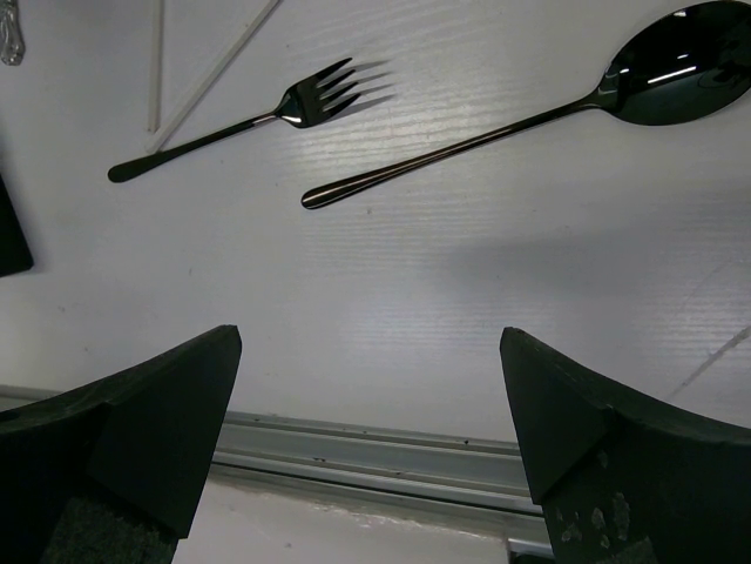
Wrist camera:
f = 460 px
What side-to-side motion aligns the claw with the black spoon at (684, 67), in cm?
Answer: Approximately 11.1 cm right.
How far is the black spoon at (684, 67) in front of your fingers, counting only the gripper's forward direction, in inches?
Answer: Roughly 3.2 in ahead of the tips.
